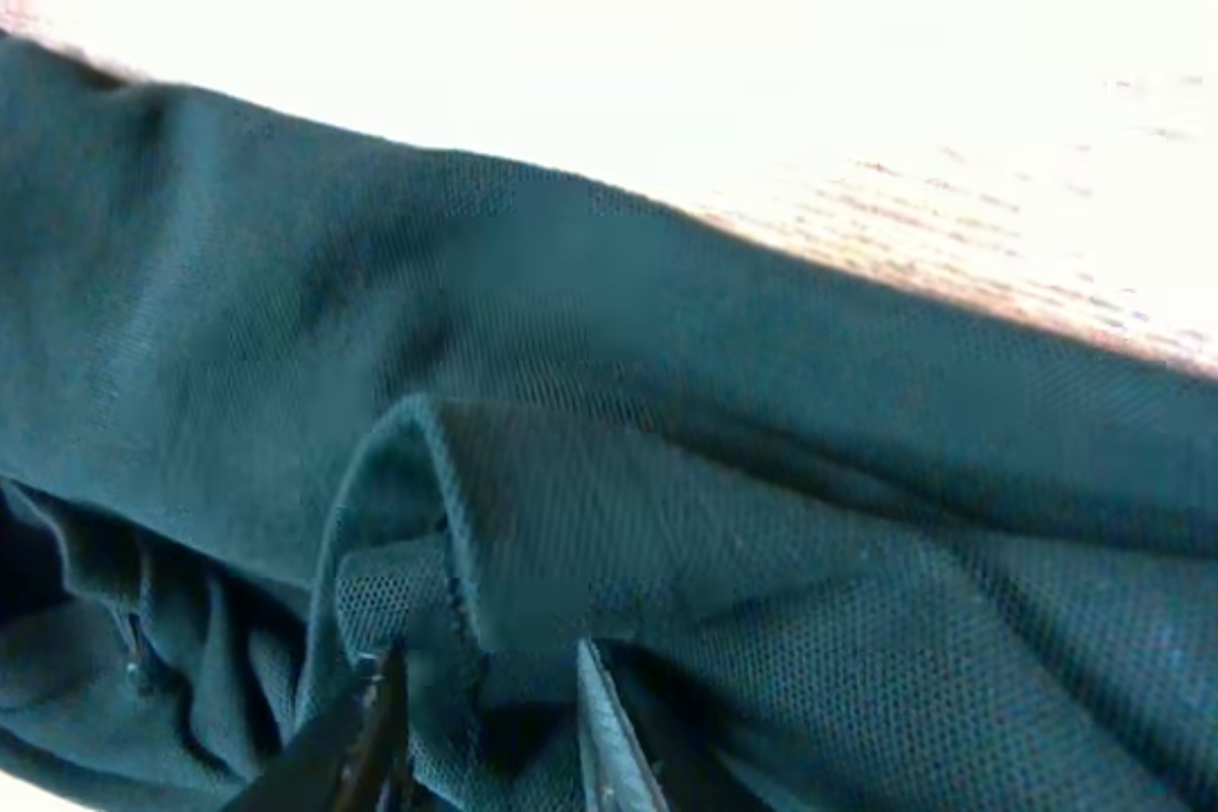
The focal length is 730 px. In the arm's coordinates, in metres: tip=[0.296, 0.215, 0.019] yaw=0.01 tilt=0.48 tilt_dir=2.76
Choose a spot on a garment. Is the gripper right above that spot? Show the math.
Garment: at (283, 391)
Where the gripper would land: (508, 672)
Gap right in the image ≈ -0.044 m
Gap up in the image ≈ 0.031 m
Image right, in the arm's axes = (cos(yaw), sin(yaw)) = (cos(0.01), sin(0.01)) = (1.000, 0.010)
Image up, in the arm's axes = (-sin(yaw), cos(yaw)) = (-0.010, 1.000)
Move = gap right × image right + gap up × image up = -0.044 × (1.000, 0.010) + 0.031 × (-0.010, 1.000) = (-0.044, 0.031) m
Goal = tip + move = (0.296, 0.215) + (-0.044, 0.031) = (0.252, 0.246) m
Length of the move = √((-0.044)² + 0.031²) = 0.054 m
Lined up (within 0.02 m)? 0.054 ≥ 0.02, so no
